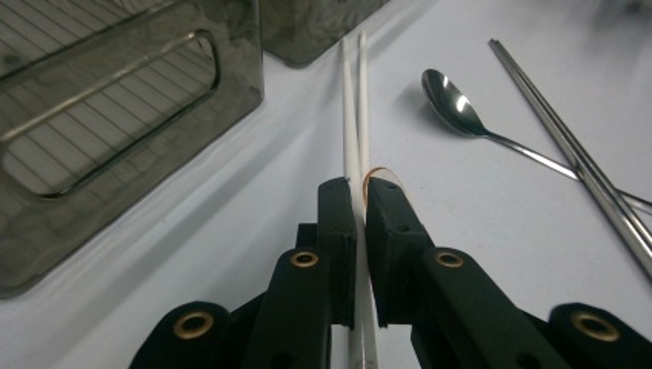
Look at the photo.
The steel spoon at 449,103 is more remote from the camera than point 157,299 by 57 mm.
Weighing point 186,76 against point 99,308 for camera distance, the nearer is point 99,308.
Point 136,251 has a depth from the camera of 144 mm.
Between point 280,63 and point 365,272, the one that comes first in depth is point 365,272.
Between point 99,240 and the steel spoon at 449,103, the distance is 190 mm.
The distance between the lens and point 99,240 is 144 mm.
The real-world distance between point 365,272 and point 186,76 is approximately 170 mm.
